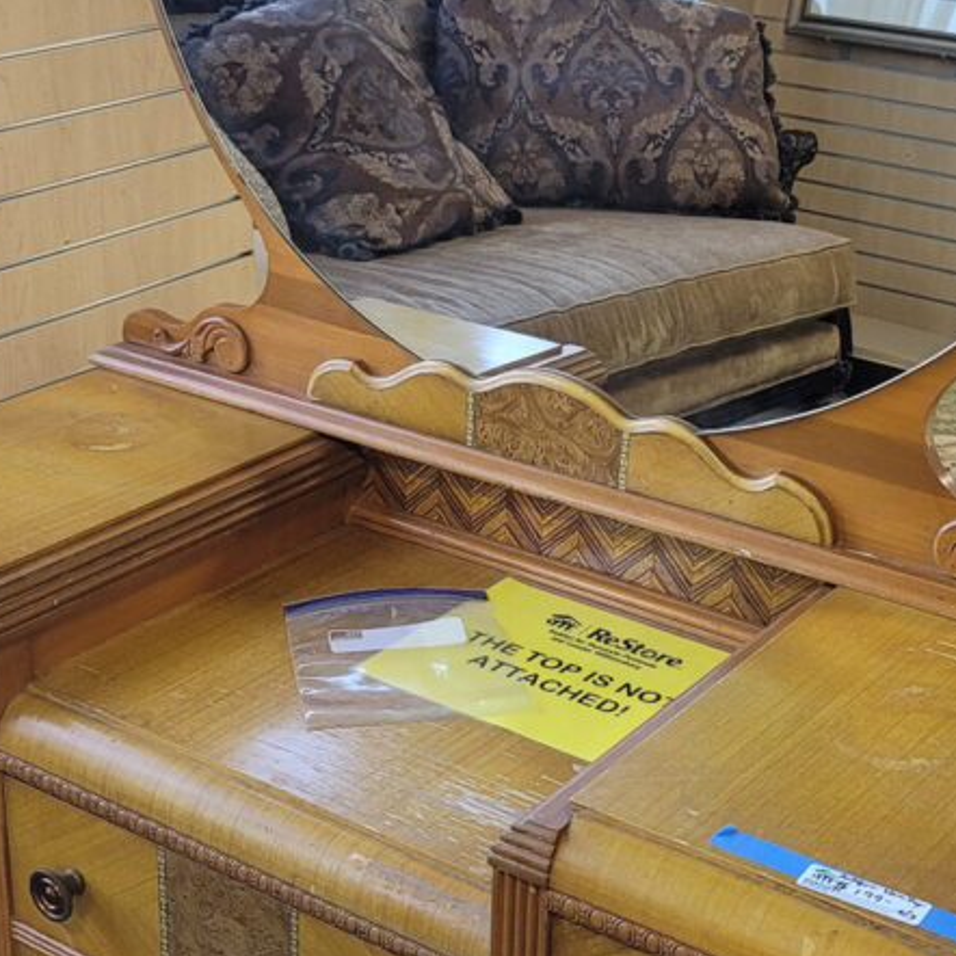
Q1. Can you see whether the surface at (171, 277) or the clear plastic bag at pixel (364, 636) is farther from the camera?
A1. surface at (171, 277)

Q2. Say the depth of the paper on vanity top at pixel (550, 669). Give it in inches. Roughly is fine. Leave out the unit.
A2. 91

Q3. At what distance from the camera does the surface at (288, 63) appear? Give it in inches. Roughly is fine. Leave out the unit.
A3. 98

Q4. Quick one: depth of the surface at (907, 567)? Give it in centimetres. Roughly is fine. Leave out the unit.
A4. 221

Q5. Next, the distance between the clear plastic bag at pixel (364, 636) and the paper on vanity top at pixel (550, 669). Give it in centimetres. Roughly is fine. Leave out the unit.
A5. 17

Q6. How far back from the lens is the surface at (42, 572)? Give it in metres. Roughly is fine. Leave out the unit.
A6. 2.30

